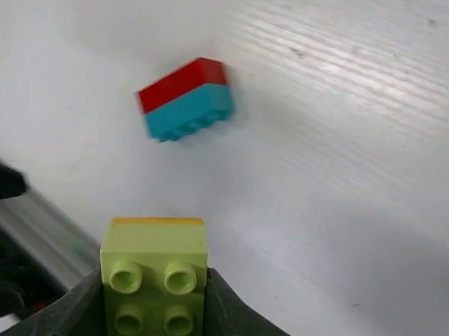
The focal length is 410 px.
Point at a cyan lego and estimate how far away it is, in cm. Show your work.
Location: (205, 105)
Opposite edges: (149, 130), (230, 94)
Apparent size = √((230 - 149)² + (130 - 94)²) = 89 px
True size ≈ 6.7 cm
Distance = focal length × true size / apparent size = 410 × 6.7 / 89 = 30.9 cm
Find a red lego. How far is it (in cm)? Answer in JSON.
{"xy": [202, 71], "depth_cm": 28.1}
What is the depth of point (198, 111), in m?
0.288
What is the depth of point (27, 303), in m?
0.479
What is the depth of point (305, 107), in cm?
27.5
